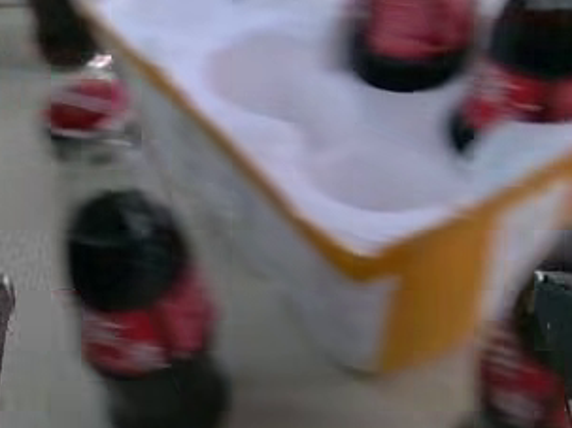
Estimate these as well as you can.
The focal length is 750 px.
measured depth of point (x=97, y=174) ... 23 centimeters
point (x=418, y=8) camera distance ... 35 centimeters
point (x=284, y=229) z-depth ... 31 centimeters
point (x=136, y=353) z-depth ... 26 centimeters
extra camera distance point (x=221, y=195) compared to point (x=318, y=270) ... 5 centimeters
